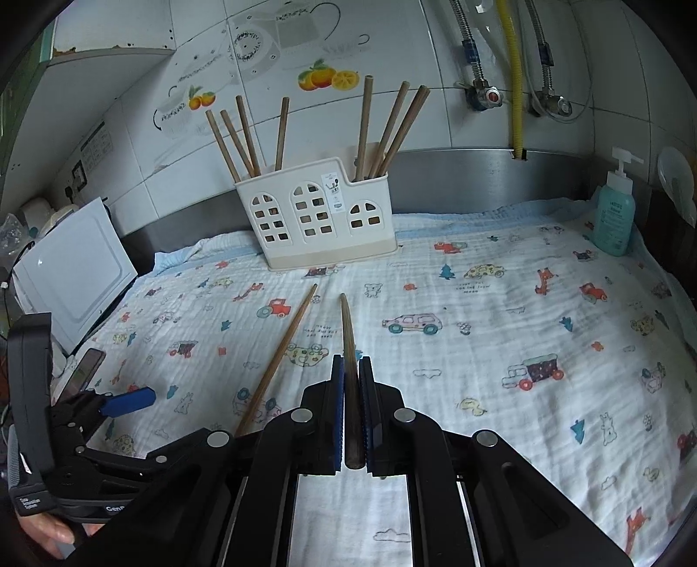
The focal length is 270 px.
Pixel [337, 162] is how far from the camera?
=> 28 cm
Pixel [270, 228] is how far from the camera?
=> 34 cm
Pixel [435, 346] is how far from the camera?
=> 22 cm
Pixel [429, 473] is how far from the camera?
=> 5 cm
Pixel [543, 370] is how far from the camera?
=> 17 cm
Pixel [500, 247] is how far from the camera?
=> 31 cm
